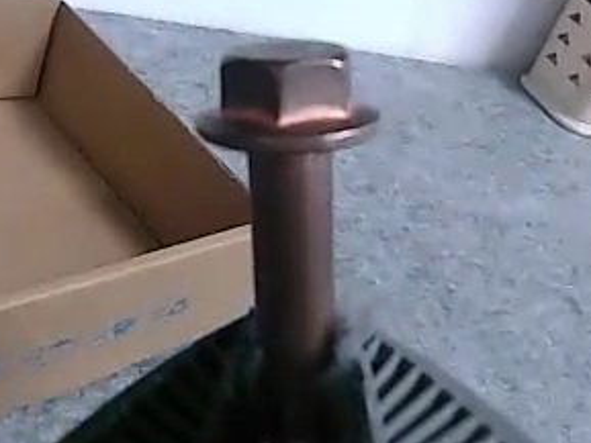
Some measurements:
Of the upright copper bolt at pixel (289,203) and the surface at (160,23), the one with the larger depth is the surface at (160,23).
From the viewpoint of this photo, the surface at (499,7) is 0.644m away.
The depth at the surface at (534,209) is 0.488m.
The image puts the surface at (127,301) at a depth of 0.304m.
